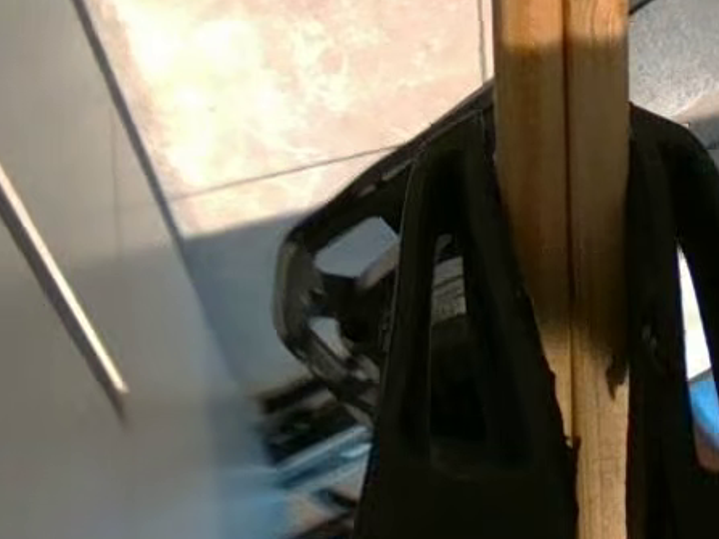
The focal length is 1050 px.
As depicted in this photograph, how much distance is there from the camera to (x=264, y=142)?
45.01 inches

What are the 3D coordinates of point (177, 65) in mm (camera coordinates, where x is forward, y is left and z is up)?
(1054, 178, 204)

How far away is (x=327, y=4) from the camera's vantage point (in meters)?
1.04

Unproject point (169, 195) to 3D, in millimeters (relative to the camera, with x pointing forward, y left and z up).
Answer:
(1169, 203, 83)

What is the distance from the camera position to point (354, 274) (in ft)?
1.40

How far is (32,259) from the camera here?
2.120 ft

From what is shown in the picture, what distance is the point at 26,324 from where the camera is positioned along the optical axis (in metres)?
0.60

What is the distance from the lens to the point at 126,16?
100.3 centimetres

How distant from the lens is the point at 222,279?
4.184 ft

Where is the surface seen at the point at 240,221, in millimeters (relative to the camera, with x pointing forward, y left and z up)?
(1219, 132, 57)

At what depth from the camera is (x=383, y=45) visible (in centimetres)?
108.6

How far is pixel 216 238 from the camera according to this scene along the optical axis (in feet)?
4.03
